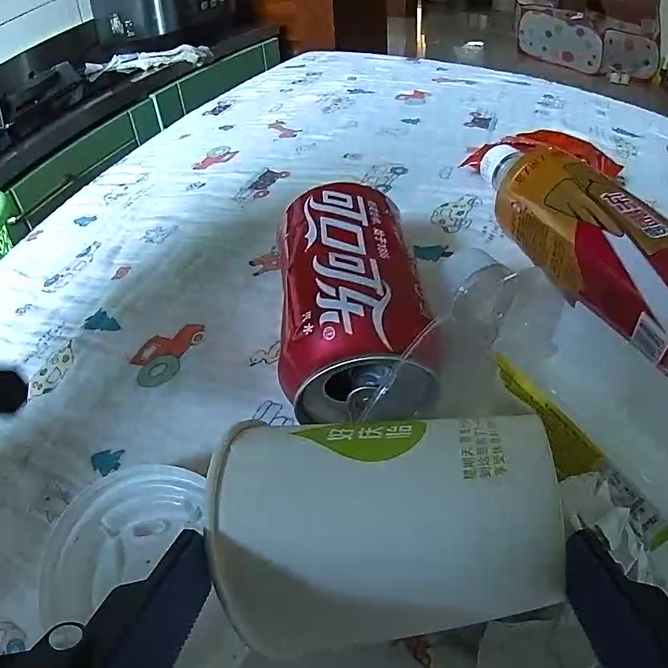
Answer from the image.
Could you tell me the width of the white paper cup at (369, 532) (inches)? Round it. Around 2 inches, I'd say.
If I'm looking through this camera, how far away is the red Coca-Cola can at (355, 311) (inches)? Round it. Depth: 6 inches.
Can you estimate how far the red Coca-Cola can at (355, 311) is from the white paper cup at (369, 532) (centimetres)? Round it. I'd say 8 centimetres.
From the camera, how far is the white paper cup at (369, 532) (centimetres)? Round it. Its depth is about 11 centimetres.
